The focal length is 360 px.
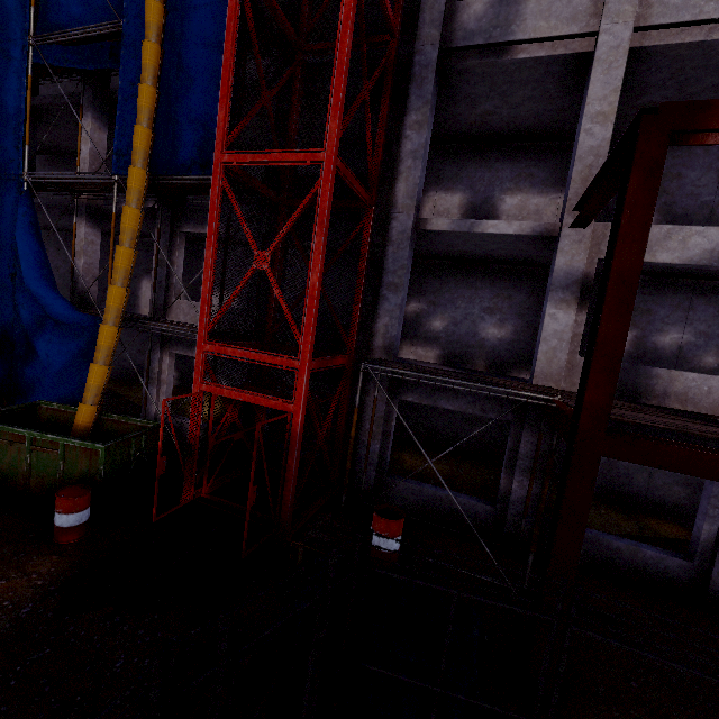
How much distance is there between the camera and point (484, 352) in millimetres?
12641

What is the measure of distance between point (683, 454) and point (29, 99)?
18.2 meters

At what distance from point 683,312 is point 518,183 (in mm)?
6383

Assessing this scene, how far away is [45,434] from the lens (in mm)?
7551

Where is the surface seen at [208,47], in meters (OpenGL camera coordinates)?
(-3.70, 7.64, -8.80)

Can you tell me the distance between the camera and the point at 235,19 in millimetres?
7316

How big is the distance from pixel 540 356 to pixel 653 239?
328 centimetres

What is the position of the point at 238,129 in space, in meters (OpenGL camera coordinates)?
(-2.66, 5.07, -7.93)

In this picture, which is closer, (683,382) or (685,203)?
(683,382)

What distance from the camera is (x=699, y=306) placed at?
10594 mm

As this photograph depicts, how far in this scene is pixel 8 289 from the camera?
11859 mm

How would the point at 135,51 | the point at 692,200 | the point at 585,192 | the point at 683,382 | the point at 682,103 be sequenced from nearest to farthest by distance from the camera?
the point at 682,103 → the point at 585,192 → the point at 683,382 → the point at 135,51 → the point at 692,200

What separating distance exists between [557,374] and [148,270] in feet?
59.5

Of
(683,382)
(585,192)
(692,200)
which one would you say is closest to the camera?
(585,192)

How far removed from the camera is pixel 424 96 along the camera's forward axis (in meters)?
8.88

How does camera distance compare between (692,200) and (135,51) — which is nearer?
(135,51)

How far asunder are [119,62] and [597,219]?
601 inches

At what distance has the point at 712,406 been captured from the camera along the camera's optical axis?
7441 mm

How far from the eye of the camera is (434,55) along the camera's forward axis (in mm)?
8742

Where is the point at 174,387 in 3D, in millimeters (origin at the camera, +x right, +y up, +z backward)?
(-8787, -1309, -17094)

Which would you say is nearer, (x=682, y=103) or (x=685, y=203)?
(x=682, y=103)

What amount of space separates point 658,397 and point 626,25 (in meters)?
7.81

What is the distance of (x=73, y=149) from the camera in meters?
18.2
